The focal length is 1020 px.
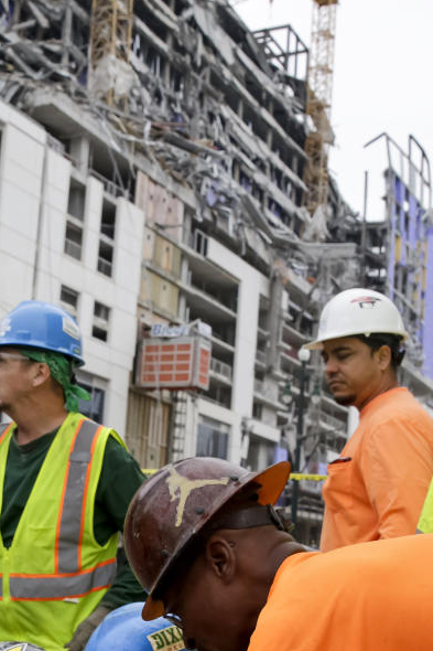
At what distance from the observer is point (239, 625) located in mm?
1889

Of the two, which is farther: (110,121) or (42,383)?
(110,121)

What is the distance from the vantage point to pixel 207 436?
5455 cm

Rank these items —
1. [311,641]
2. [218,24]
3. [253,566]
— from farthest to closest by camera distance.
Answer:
[218,24], [253,566], [311,641]

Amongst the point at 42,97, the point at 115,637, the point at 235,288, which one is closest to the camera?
the point at 115,637

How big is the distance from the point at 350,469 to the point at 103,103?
174 feet

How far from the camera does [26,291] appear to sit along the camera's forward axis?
3946cm

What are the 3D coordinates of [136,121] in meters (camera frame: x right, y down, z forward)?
(-4.05, -9.81, 52.21)

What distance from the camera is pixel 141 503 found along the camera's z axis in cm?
198

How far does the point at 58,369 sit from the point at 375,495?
114cm

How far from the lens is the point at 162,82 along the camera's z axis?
65.2 metres

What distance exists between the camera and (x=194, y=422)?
51528 millimetres

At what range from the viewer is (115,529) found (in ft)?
11.3

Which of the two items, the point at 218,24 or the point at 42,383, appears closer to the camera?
the point at 42,383

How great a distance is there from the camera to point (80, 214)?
144ft

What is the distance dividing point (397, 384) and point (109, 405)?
4150 cm

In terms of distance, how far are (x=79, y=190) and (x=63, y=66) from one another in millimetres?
7943

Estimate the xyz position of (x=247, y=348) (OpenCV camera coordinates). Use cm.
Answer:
(176, 140, 6067)

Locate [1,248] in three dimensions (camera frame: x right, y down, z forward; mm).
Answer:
(-7977, -2829, 38170)

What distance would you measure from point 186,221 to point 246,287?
24.3 ft

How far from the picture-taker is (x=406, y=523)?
10.3 ft

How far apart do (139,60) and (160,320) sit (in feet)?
64.2

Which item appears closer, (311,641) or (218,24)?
(311,641)
